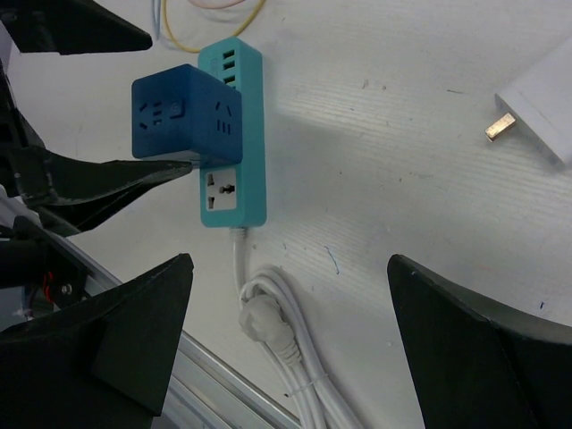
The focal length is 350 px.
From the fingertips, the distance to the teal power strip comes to 212 millimeters.
